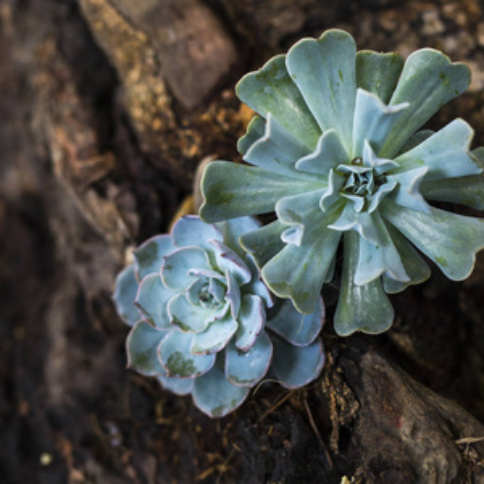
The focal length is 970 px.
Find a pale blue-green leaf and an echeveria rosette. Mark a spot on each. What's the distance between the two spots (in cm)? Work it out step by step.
Pale blue-green leaf: at (326, 79), depth ≈ 46.2 cm
Echeveria rosette: at (355, 176), depth ≈ 46.2 cm
Offset in the image plane ≈ 4.8 cm
Depth offset = 46.2 − 46.2 = 0.0 cm
Total distance = √(offset in the image plane² + depth offset²) = √(4.8² + 0.0²) = 4.8 cm
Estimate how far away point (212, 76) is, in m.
0.577
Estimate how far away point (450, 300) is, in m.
0.568
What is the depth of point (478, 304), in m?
0.590
